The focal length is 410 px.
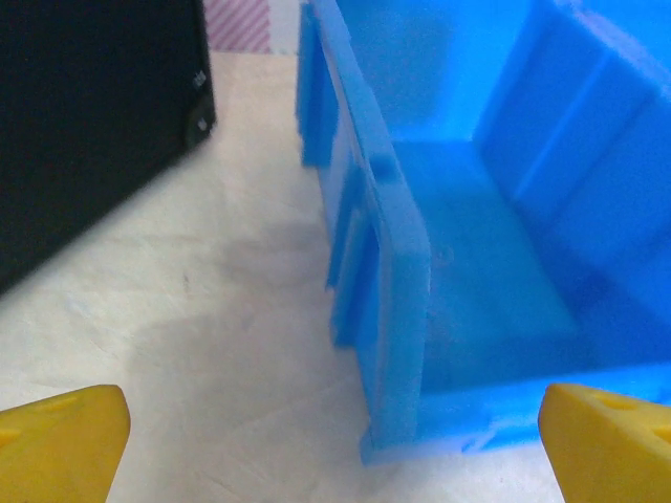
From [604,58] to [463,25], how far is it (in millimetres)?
93

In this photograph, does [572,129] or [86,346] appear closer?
[86,346]

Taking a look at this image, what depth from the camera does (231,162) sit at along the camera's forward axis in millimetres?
285

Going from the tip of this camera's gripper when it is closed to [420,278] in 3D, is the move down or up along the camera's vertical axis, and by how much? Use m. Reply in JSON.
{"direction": "up", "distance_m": 0.029}

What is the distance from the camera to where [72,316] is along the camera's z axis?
0.202m

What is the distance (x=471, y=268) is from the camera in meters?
0.245

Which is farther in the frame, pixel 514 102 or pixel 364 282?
pixel 514 102

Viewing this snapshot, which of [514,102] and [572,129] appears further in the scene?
[514,102]

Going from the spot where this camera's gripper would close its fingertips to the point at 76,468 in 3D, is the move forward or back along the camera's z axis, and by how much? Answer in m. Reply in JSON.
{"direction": "back", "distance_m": 0.017}

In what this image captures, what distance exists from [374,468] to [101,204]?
0.629 ft

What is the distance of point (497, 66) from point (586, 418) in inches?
10.54

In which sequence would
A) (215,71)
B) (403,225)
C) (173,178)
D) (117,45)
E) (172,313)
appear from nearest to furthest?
1. (403,225)
2. (117,45)
3. (172,313)
4. (173,178)
5. (215,71)

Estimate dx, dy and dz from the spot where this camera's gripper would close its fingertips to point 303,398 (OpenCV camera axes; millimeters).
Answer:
(-13, 32, 98)

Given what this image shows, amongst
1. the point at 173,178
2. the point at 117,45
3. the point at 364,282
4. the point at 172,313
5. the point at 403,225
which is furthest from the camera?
the point at 173,178

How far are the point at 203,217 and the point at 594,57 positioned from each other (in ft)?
0.758

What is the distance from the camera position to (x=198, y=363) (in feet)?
0.641

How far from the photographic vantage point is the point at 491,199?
0.939 ft

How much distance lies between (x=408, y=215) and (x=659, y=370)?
0.129 metres

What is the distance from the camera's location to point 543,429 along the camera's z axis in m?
0.093

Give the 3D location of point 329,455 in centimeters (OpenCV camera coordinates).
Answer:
(0.0, 8.7, 17.7)

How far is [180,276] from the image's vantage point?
22.4 centimetres

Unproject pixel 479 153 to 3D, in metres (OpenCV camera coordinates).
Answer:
(0.115, -0.076, 0.314)

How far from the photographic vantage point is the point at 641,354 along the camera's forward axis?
0.609 feet

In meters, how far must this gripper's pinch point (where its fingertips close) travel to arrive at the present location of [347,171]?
0.076

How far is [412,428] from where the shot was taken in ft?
0.391

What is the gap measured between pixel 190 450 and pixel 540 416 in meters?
0.140

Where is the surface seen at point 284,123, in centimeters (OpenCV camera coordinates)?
(-3.5, -10.1, 31.9)
